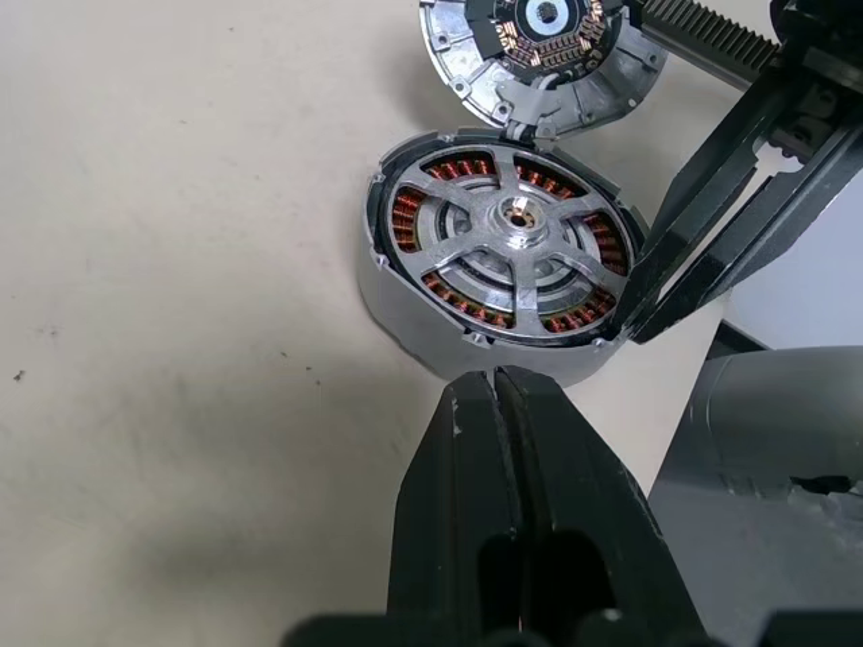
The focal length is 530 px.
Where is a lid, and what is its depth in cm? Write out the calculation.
Pixel: (541, 68)
Opposite edges: (437, 70), (660, 70)
Apparent span = 660 - 437 = 223 px
Physical span ~ 7.4 cm
Depth = focal length * physical span / apparent span = 530 * 7.4 / 223 = 17.6 cm
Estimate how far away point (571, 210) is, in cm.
16.7
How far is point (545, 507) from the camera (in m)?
0.06
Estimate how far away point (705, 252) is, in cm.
12.9
